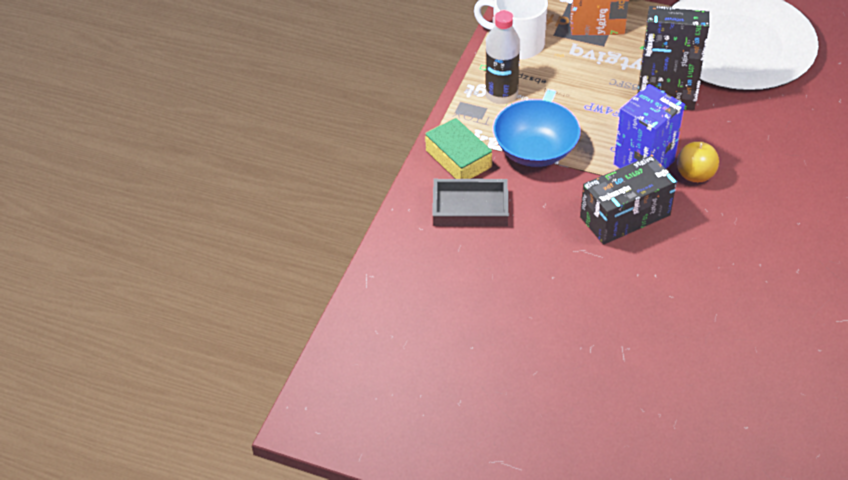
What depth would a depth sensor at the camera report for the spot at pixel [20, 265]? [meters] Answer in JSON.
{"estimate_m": 3.19}

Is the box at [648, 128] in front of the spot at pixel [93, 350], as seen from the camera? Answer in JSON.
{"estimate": true}

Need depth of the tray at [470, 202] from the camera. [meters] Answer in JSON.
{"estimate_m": 2.01}

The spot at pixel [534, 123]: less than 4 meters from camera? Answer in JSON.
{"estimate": true}

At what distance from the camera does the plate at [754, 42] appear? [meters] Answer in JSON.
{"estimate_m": 2.24}

